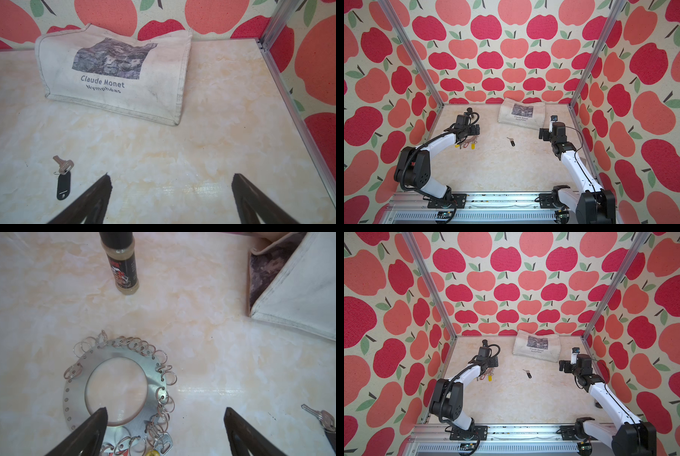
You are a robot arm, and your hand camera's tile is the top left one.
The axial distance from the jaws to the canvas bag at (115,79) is 21 centimeters.
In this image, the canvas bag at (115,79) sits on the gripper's left.
